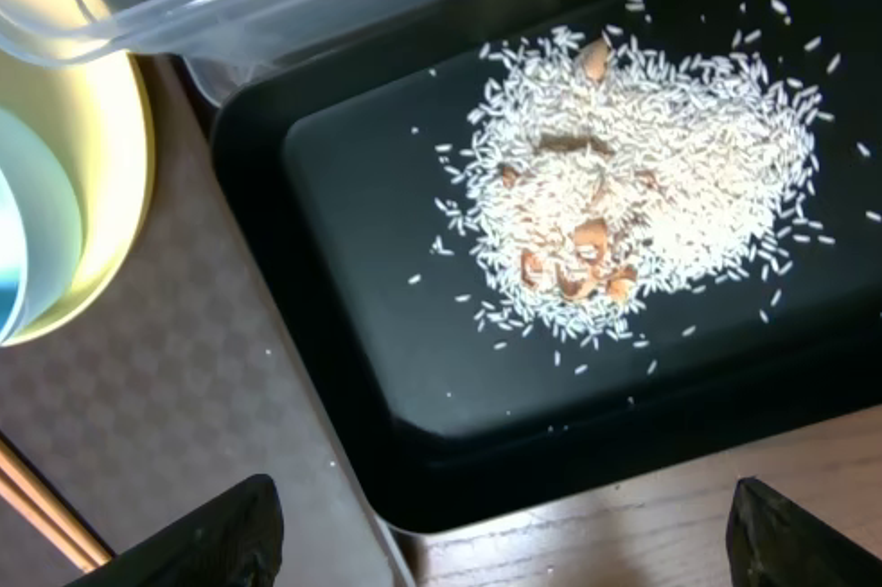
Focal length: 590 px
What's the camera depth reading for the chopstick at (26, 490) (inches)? 11.3 inches.
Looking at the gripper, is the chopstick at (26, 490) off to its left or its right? It's left for the chopstick at (26, 490).
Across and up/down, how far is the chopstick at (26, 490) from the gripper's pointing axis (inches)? Go 9.3 inches to the left and 5.0 inches down.
